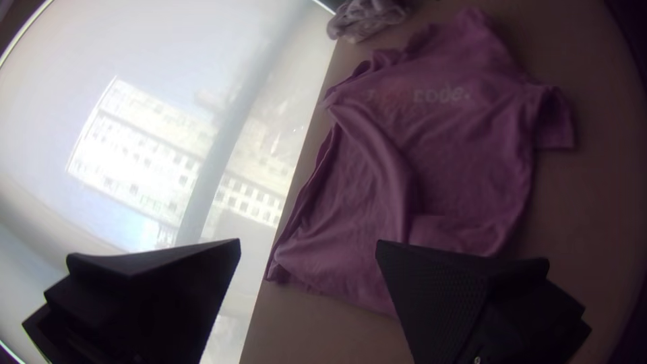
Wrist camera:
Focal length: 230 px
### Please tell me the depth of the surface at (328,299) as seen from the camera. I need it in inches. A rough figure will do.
Roughly 11 in.

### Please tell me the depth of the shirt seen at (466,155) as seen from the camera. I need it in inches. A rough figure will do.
Roughly 8 in.

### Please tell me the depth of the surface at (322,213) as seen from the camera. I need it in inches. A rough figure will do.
Roughly 15 in.

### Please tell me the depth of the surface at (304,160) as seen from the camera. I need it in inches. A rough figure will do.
Roughly 21 in.

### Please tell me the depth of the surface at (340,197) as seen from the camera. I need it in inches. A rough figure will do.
Roughly 14 in.

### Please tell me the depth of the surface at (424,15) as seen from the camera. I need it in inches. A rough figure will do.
Roughly 14 in.

